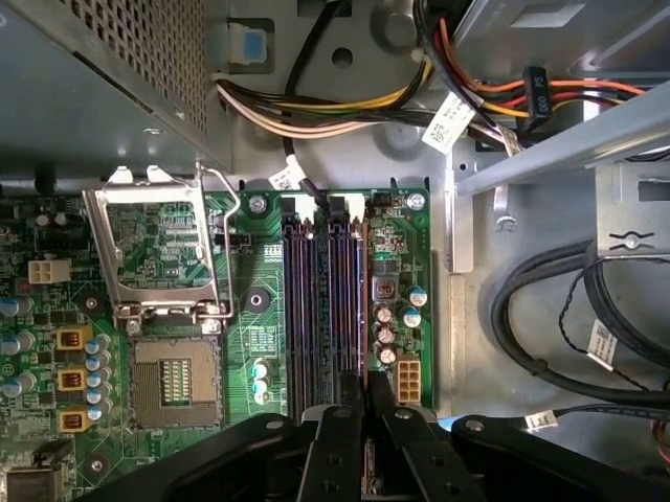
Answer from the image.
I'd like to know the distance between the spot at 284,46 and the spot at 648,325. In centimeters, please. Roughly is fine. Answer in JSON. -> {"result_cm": 22}
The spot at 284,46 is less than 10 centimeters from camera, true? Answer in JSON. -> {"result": false}
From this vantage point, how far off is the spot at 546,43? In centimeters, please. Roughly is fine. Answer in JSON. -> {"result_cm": 15}
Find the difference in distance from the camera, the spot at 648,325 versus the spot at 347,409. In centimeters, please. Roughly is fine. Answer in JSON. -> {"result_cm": 8}
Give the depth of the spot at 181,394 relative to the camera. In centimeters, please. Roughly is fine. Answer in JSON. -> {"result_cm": 19}
